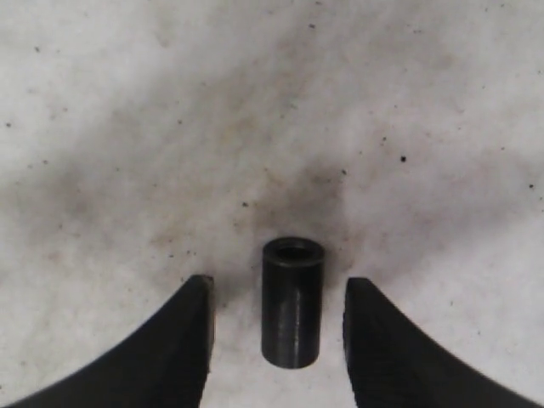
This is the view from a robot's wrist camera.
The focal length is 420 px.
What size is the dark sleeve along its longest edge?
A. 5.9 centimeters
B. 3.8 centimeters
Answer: B
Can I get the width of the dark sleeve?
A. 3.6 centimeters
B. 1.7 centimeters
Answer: B
